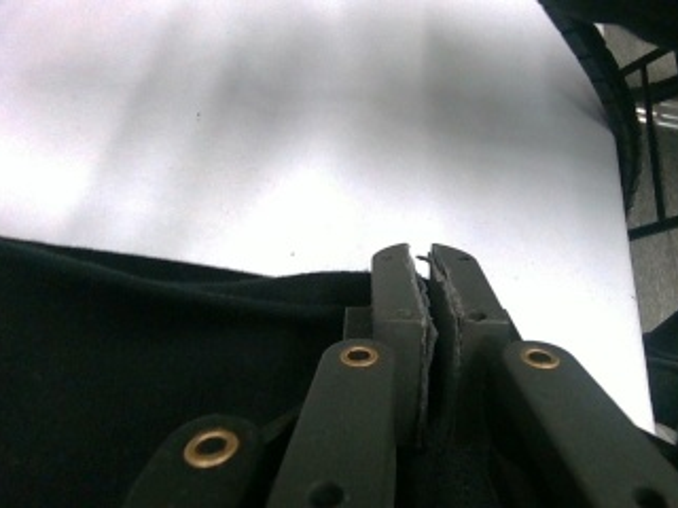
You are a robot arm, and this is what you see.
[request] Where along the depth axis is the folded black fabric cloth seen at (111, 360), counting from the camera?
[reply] 136mm
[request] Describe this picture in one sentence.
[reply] Dark gripper jaws with brass-coloured rings at their joints are held over a piece of black fabric lying on a shiny white table.
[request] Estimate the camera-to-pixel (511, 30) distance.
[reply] 211mm
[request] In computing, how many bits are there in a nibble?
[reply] Four bits
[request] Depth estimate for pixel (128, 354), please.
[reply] 137mm
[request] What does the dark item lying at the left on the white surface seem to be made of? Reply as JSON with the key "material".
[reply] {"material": "fabric"}
